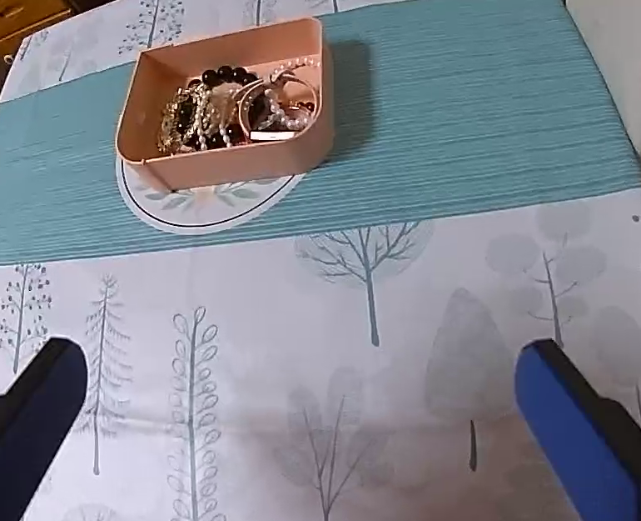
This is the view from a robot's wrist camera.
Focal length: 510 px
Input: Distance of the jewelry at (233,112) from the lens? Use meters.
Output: 0.407 meters.
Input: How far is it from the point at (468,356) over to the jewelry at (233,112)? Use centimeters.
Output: 26.5 centimeters.
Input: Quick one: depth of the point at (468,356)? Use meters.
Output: 0.310 meters.
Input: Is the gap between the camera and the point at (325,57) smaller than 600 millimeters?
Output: Yes.
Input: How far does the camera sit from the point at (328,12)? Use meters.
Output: 0.448 meters.
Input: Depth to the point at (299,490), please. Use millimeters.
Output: 304 millimeters.
